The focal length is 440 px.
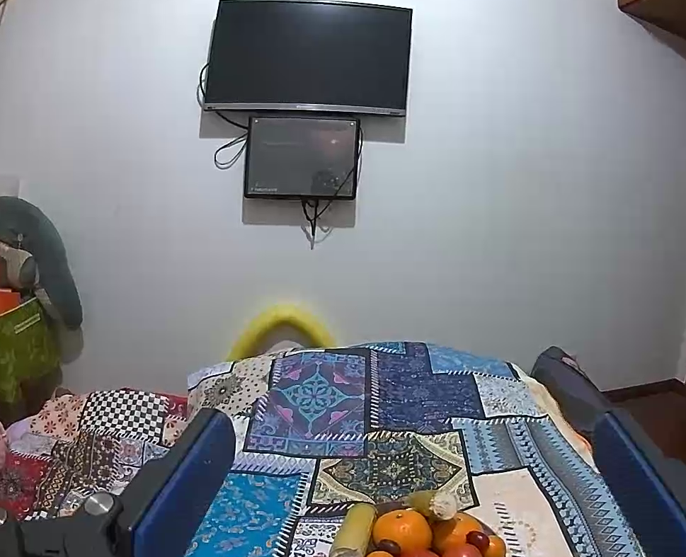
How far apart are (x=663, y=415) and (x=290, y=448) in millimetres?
2022

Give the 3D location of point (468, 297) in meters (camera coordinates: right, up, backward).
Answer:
(0.498, -0.076, -1.689)

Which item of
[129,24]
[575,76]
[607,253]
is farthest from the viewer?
[607,253]

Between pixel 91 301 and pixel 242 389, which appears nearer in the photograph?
pixel 242 389

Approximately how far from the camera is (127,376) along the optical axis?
1.607 metres

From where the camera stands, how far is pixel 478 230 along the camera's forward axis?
5.374 feet

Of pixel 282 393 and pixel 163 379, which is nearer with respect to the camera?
pixel 282 393

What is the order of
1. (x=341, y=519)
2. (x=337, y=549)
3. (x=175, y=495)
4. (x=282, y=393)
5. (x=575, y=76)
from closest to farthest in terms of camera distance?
(x=175, y=495), (x=337, y=549), (x=341, y=519), (x=282, y=393), (x=575, y=76)

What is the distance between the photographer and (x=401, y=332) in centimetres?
169.2

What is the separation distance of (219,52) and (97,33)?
1.962 ft

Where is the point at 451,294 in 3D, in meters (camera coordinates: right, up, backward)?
(0.425, -0.061, -1.678)

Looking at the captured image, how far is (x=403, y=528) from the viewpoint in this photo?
414 millimetres

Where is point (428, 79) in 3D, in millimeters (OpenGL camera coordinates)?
(302, 758, -1510)

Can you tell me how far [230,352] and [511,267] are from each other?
117.1 centimetres

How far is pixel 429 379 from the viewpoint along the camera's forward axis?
32.83 inches

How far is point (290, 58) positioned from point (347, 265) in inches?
30.96

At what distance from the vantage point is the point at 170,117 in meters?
1.456

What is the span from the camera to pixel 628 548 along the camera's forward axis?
36.1cm

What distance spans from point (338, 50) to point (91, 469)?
1465 millimetres

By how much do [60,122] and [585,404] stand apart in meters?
2.397

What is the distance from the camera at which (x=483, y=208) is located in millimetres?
1623

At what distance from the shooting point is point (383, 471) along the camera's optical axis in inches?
24.19

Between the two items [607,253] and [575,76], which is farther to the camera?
[607,253]
